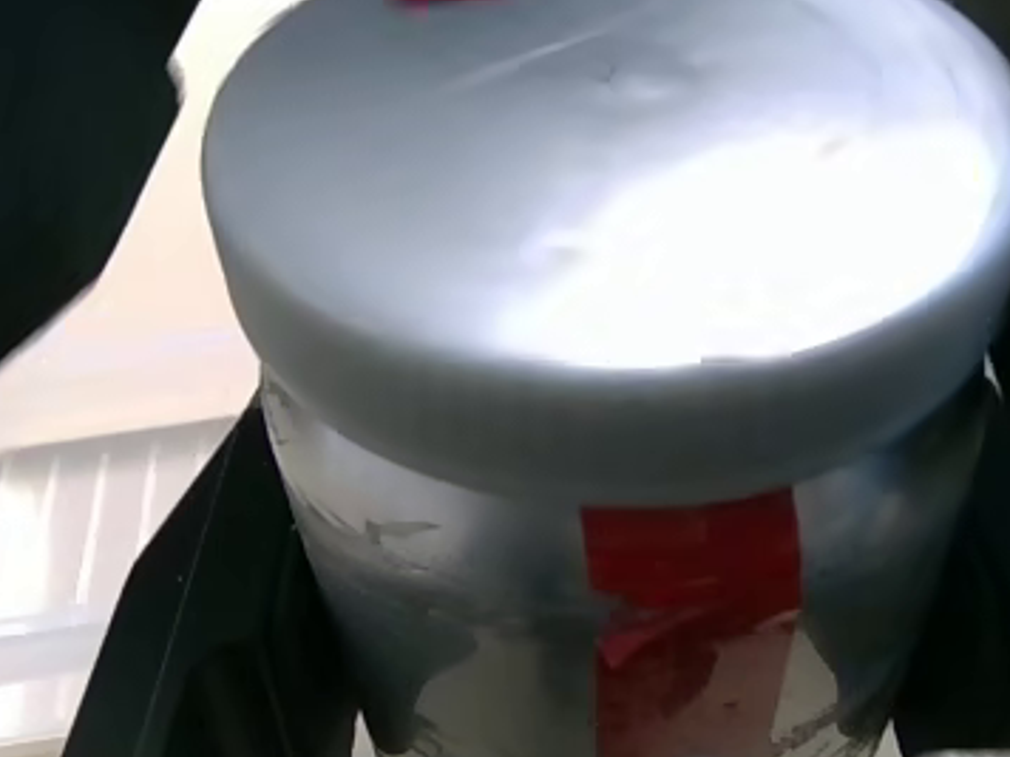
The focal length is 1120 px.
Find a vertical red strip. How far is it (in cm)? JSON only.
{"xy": [705, 579], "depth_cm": 7.8}
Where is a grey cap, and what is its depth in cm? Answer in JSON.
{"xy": [668, 225], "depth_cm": 7.5}
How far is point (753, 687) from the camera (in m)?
0.087
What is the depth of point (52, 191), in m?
0.104
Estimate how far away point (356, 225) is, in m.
0.077
